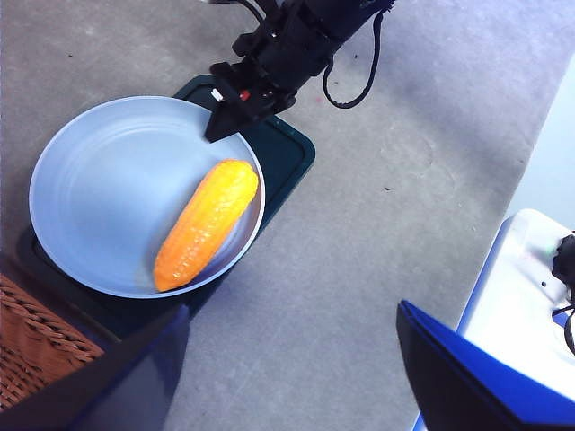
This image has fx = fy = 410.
Question: Which direction, right or left, in the camera's frame, would you tell someone to slide the gripper so it sits level with the corn at (225, 193) side to side?
Answer: Left

Question: If the brown wicker basket at (42, 349) gets towed away from the middle of the image, which side goes last, right or left?
Answer: Right

Question: Quick one, camera's view: which side of the corn at (225, 193) is farther from the gripper, right or left?
Answer: Left

